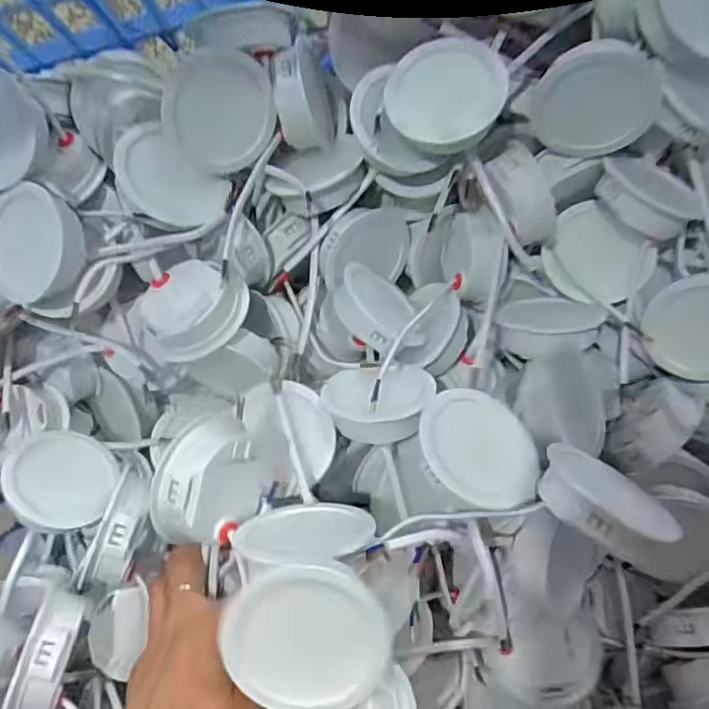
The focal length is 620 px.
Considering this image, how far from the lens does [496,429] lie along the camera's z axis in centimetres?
36.1

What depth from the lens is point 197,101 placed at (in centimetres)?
37.1

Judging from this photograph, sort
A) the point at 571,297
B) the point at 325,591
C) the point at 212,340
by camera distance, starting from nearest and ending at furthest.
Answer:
the point at 325,591
the point at 212,340
the point at 571,297

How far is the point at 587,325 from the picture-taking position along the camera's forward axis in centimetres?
38.3

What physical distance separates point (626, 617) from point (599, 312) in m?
0.215

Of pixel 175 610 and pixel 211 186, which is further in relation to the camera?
pixel 211 186

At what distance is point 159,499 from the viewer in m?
0.307

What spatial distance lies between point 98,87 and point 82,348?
0.580ft

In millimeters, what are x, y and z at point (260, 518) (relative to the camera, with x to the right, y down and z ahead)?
(-53, 91, 343)

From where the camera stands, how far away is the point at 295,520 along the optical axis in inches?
13.20

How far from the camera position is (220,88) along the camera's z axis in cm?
37.3

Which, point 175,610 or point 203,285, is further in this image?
point 203,285

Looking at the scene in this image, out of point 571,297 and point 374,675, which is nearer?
point 374,675

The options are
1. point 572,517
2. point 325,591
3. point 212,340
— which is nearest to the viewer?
point 325,591

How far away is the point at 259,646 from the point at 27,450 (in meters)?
0.230

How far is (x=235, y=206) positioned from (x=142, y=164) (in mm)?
61

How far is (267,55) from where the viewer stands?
38.6 cm

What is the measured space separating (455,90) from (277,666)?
1.060 feet

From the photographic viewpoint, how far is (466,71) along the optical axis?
1.201 feet

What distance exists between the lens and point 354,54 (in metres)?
0.387

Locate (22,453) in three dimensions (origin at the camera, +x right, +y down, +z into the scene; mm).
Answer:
(-216, 64, 399)

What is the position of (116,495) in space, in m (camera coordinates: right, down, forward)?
(-0.131, 0.078, 0.340)

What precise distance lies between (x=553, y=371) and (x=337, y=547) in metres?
0.164
